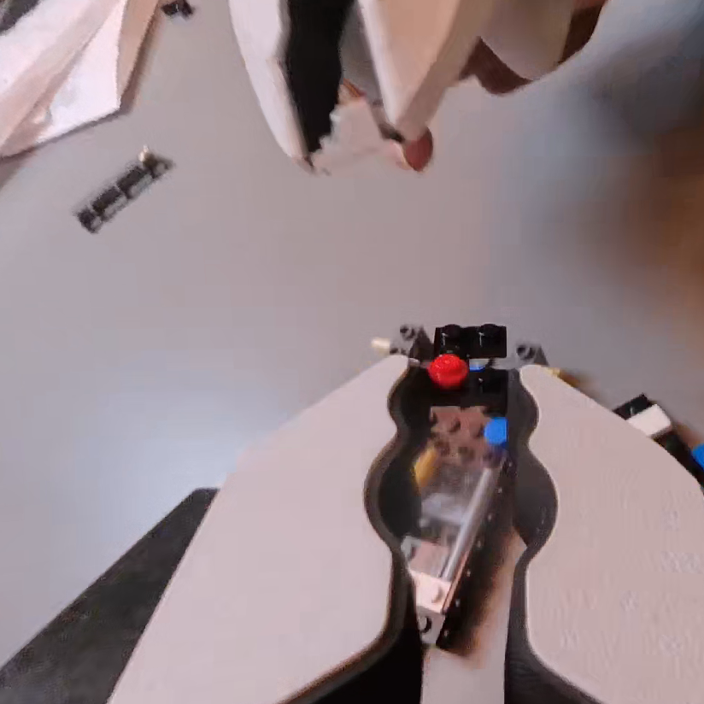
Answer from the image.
Let me know the depth of pixel (354, 120). Measure in centimeters. Round it. Return JSON.
=> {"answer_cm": 13}
Let me know the depth of pixel (501, 355). Measure in centimeters. Round it. Return JSON.
=> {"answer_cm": 14}
Let me know the depth of pixel (564, 355). Measure in centimeters. Round it. Return JSON.
=> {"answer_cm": 20}
Let me know the depth of pixel (109, 407). Measure in centimeters. Round it. Return JSON.
=> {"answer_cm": 28}
Let me know the depth of pixel (414, 319). Measure in centimeters. Round it. Return JSON.
=> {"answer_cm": 24}
